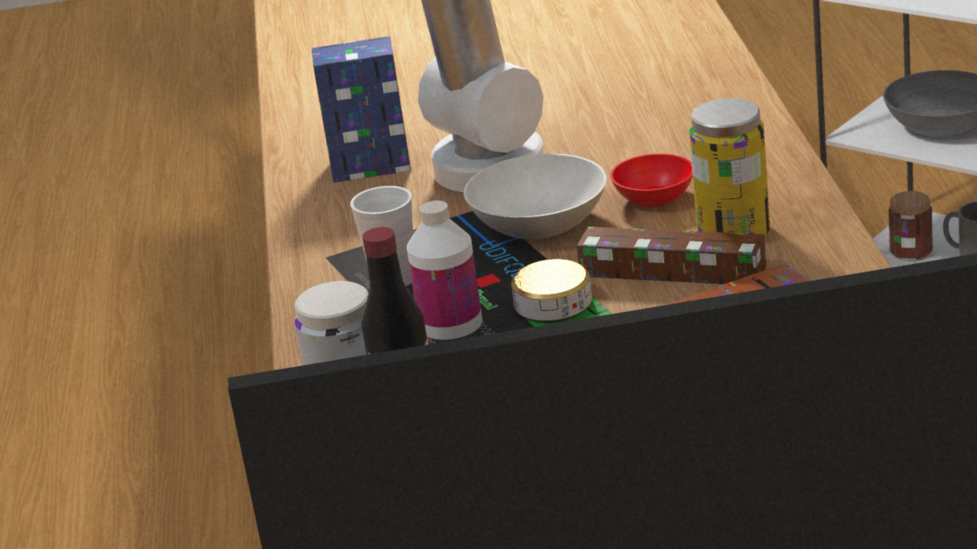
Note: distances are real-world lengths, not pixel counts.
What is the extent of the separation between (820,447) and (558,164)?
2.401ft

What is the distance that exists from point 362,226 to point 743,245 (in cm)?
41.9

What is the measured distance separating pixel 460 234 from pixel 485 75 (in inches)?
13.51

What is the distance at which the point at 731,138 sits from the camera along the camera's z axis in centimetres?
220.0

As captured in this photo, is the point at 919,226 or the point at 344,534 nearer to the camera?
the point at 344,534

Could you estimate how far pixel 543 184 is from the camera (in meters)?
2.419

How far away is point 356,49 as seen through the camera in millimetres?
2505

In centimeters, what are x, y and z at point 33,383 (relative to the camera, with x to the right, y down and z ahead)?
(-81.0, 19.4, 360.9)

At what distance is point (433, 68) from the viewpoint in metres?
2.471

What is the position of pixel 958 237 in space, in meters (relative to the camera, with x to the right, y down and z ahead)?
(0.848, -0.067, 3.653)

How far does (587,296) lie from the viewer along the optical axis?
2.172m

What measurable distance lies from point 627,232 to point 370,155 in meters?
0.431

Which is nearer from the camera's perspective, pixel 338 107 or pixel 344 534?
pixel 344 534

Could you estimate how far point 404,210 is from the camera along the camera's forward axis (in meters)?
2.231

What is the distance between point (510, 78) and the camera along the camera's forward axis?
7.938ft

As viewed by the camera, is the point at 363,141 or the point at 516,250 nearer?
the point at 516,250

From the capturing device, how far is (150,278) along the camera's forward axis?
12.851 feet
